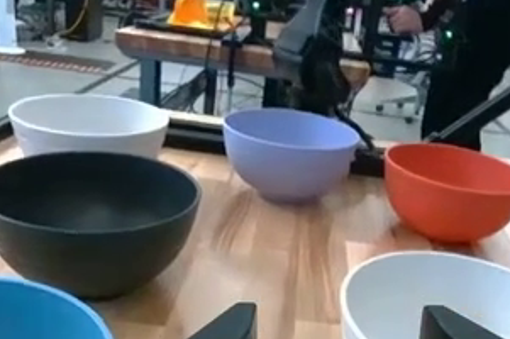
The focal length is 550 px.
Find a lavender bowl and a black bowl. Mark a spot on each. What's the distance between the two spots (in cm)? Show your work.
Lavender bowl: pixel (273, 158), depth ≈ 53.2 cm
Black bowl: pixel (85, 212), depth ≈ 43.3 cm
Gap across the image ≈ 15.5 cm
Depth gap = 53.2 - 43.3 = 9.9 cm
Straight-line distance = √(gap across the image² + depth gap²) = √(15.5² + 9.9²) = 18.4 cm
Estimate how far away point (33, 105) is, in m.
0.534
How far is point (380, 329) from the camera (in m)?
0.346
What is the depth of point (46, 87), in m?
3.727
